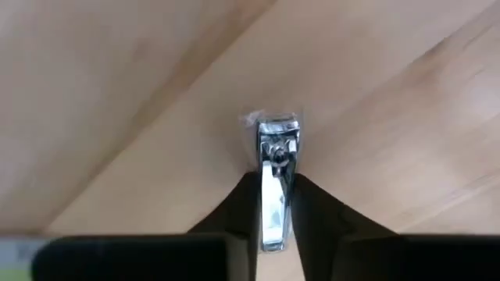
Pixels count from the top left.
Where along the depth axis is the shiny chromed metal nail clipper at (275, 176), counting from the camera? about 10.4 centimetres
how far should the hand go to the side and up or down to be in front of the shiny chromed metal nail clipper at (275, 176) 0.1 centimetres to the left, 0.7 centimetres up
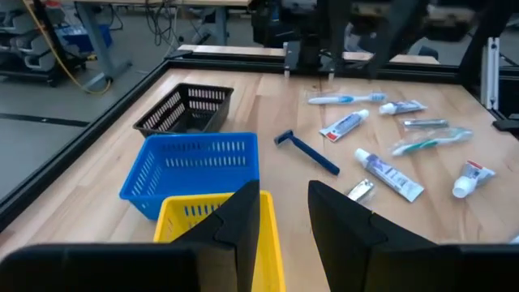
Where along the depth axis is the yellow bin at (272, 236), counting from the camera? about 24.7 centimetres
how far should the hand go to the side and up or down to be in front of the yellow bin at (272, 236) 0.1 centimetres to the left, 10.7 centimetres down
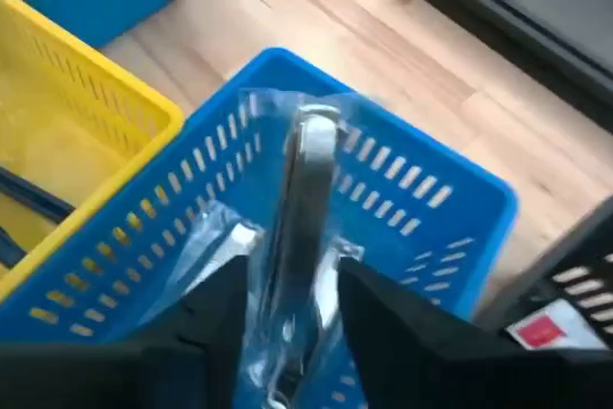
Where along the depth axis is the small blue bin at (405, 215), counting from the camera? about 16.4 centimetres
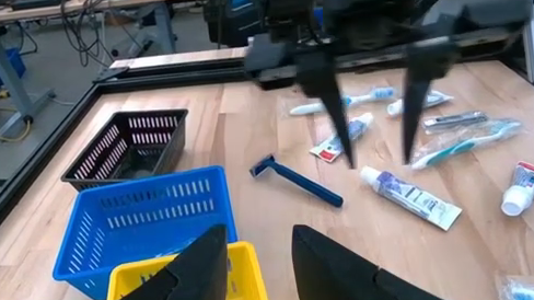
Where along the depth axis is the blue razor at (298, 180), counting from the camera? about 40.3 centimetres
